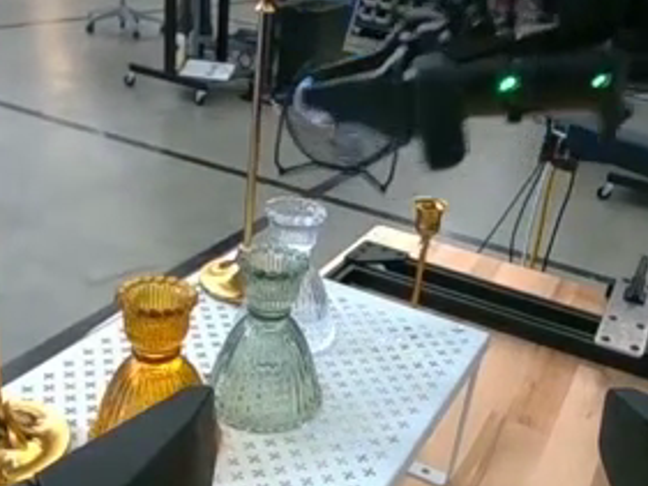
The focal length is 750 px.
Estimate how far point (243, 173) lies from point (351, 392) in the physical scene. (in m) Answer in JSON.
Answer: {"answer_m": 2.87}
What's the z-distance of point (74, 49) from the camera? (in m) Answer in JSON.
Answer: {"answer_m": 4.79}
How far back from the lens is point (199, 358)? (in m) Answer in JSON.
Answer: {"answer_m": 0.48}
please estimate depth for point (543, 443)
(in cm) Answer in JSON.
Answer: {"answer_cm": 66}
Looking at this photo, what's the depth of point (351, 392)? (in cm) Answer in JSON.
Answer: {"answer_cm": 46}
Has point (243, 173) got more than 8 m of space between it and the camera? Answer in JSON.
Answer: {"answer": false}
